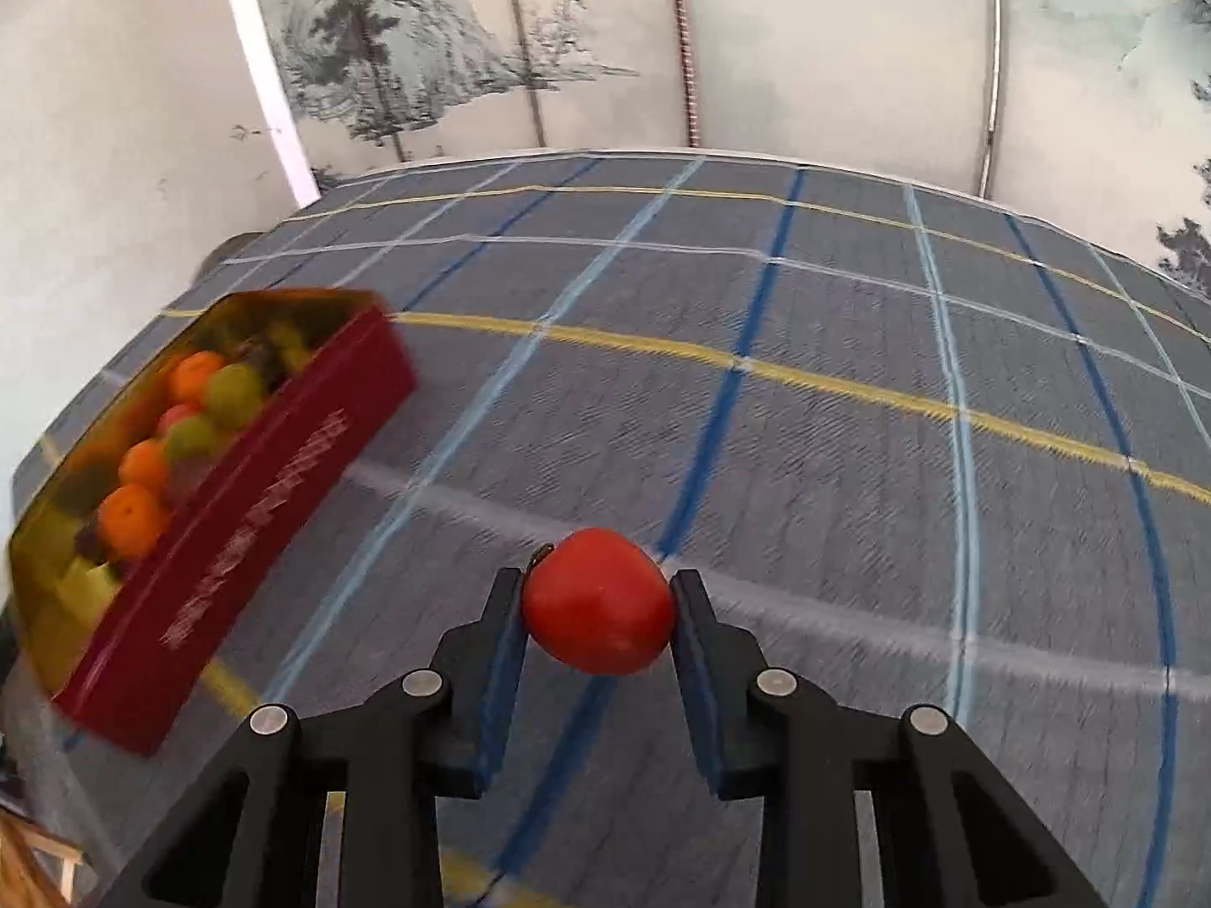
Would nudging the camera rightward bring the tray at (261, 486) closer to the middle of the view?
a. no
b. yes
a
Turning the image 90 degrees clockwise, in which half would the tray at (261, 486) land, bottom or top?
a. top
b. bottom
a
